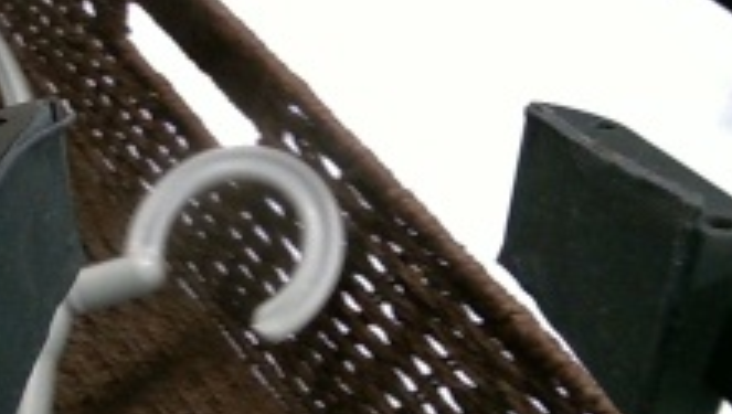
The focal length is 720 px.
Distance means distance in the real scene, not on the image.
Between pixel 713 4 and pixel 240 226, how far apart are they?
1.811 ft

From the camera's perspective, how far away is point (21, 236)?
88 millimetres

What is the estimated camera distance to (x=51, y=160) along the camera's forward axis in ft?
0.325

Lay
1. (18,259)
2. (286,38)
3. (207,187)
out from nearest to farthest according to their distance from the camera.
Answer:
1. (18,259)
2. (207,187)
3. (286,38)

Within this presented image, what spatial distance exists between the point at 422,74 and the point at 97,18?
220 mm

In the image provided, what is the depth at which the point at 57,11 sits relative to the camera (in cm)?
29.5

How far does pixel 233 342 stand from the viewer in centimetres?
28.0

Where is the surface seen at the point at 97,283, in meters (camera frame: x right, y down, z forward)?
(-0.095, 0.027, 0.244)

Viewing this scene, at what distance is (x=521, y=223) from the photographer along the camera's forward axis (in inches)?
4.81

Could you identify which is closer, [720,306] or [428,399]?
[720,306]

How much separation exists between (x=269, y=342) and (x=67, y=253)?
0.553 feet

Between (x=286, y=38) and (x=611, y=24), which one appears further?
(x=611, y=24)

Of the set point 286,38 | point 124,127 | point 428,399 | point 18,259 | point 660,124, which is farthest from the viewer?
point 660,124

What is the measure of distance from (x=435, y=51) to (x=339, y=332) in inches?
10.71

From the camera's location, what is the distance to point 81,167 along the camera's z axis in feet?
1.000

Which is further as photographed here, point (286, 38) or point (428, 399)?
point (286, 38)

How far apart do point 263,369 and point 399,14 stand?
283 mm

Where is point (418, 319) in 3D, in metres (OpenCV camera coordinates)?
(0.014, 0.032, 0.208)

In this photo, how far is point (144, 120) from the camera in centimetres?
27.5

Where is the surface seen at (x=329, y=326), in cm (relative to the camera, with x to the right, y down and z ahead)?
(-1.3, 4.0, 23.9)

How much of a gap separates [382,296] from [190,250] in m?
0.101

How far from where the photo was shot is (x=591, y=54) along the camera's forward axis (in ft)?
1.744

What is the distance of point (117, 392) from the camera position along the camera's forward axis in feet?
0.818
